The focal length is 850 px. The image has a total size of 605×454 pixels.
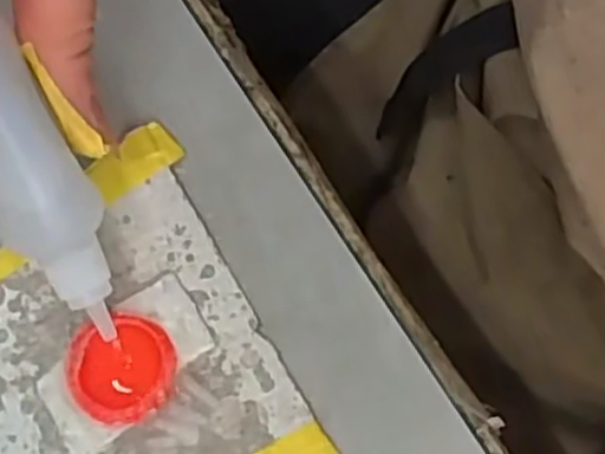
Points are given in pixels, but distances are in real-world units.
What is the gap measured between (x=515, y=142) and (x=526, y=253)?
49mm

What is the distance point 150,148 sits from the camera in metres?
0.26

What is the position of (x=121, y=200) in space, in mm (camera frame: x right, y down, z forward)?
(-54, -8, 253)

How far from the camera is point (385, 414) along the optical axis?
0.784ft

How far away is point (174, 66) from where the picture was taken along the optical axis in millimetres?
270

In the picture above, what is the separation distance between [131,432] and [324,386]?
5.5 centimetres

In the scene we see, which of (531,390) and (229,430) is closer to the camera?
(229,430)

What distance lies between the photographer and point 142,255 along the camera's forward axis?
251mm

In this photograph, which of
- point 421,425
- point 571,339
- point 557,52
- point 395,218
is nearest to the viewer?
point 421,425

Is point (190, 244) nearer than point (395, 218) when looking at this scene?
Yes

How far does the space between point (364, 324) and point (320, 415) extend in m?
0.03

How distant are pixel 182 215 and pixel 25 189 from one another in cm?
5.0

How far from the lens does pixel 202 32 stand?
0.28 metres

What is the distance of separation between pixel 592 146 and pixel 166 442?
6.46 inches

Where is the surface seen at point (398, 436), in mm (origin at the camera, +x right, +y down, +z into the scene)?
(27, 59, 237)

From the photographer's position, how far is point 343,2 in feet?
1.60

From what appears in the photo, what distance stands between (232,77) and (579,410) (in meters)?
0.22

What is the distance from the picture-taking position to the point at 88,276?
0.23m

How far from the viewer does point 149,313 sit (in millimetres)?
245

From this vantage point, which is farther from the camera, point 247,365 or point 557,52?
point 557,52

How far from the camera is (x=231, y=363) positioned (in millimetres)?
242

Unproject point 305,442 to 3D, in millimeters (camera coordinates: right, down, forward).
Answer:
(1, 60, 236)

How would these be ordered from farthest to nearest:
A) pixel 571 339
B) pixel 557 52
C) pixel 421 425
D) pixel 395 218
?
1. pixel 395 218
2. pixel 571 339
3. pixel 557 52
4. pixel 421 425
